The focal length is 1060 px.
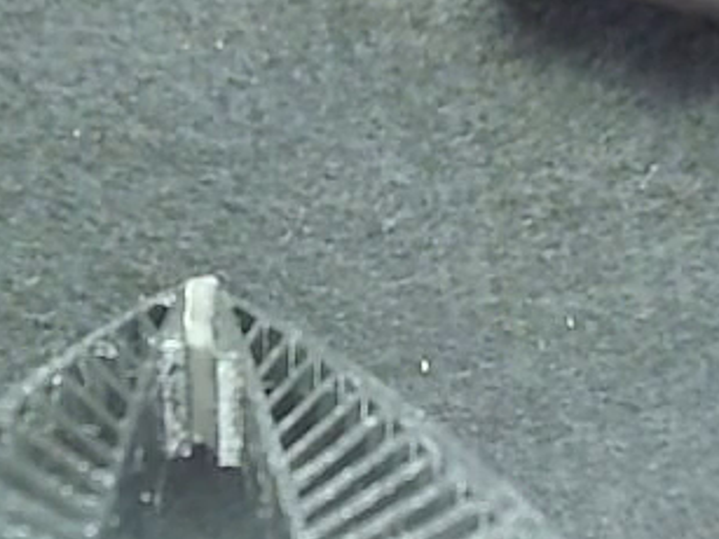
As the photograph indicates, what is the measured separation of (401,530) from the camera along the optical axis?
94 mm

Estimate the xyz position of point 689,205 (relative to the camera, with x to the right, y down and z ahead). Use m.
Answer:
(0.041, -0.008, 0.134)

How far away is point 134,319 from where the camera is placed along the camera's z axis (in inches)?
4.75

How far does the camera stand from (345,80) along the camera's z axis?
0.131 meters

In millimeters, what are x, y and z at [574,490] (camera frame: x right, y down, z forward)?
(27, 28, 139)

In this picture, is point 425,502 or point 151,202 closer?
point 425,502

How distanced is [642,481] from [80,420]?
0.236 feet

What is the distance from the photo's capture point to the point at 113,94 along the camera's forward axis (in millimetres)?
131

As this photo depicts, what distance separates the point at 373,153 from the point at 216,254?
0.024 meters

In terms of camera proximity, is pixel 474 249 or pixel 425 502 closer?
pixel 425 502

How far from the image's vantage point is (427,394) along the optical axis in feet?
0.451

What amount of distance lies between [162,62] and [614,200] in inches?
2.32

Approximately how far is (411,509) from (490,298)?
0.147 ft

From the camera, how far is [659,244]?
5.32 inches

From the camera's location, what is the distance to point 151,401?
112 mm

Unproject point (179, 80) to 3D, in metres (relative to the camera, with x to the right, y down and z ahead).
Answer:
(-0.023, -0.024, 0.131)

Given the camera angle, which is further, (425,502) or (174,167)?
(174,167)

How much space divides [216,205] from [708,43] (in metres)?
0.064

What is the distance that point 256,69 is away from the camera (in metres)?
0.131

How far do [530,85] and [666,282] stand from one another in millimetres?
30

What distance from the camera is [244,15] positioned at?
130 mm
